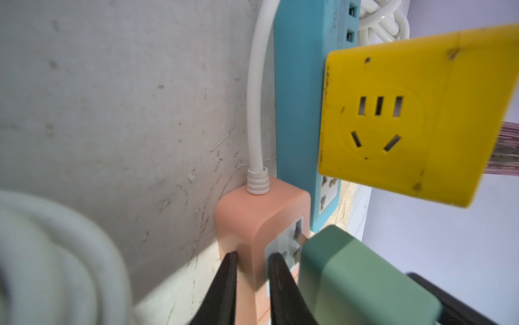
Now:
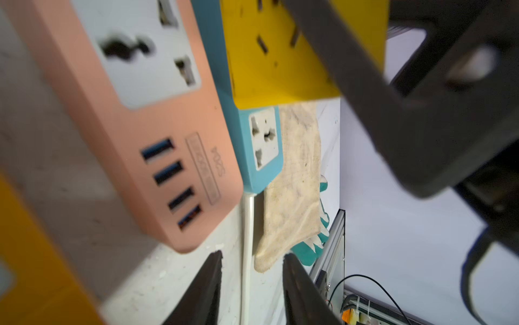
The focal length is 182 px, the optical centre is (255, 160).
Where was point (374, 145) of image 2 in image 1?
moved
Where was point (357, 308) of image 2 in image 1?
out of view
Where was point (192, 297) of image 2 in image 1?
on the gripper
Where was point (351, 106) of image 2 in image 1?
moved
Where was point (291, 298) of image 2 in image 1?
on the gripper
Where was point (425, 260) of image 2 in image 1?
out of view
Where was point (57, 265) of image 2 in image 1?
out of view
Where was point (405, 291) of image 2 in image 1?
out of view
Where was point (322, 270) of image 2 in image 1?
out of view
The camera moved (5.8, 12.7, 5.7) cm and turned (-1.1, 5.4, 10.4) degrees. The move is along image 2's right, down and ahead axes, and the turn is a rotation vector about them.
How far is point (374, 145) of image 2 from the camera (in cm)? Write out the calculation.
In image 1: it moved, so can't triangulate
Depth by eye ≈ 4.8 cm
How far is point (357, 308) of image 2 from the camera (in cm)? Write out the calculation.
In image 1: out of view, so can't triangulate
Depth by eye ≈ 58.7 cm
